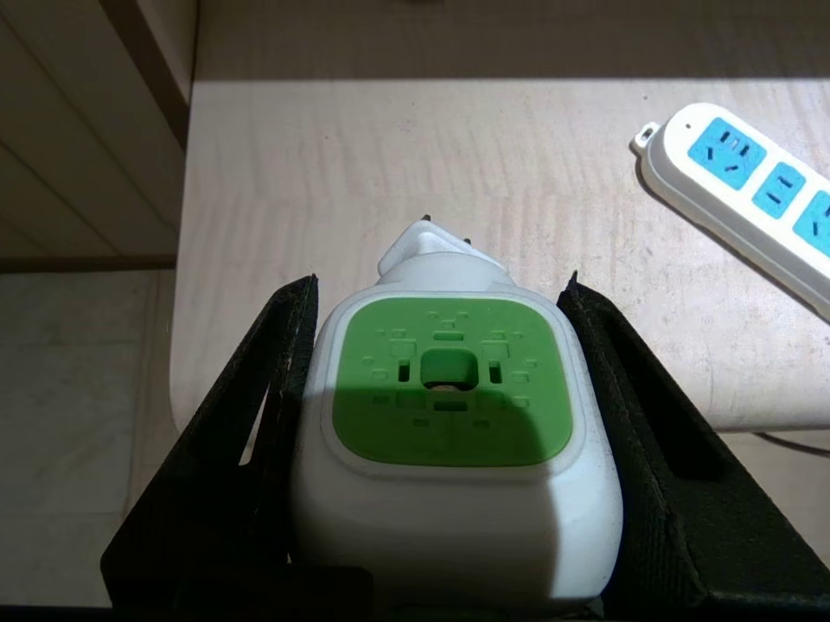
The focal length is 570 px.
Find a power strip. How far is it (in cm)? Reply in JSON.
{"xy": [787, 225], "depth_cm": 30.0}
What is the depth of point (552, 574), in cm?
6.9
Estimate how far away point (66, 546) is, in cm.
103.9
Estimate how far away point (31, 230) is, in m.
0.96
